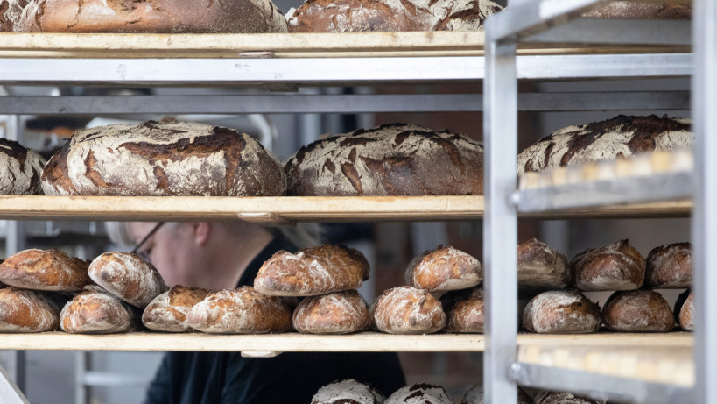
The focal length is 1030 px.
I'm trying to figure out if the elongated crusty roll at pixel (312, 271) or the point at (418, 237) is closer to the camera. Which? elongated crusty roll at pixel (312, 271)
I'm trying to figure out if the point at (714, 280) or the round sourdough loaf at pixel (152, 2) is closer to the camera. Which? point at (714, 280)
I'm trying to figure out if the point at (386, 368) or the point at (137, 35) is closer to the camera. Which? point at (137, 35)
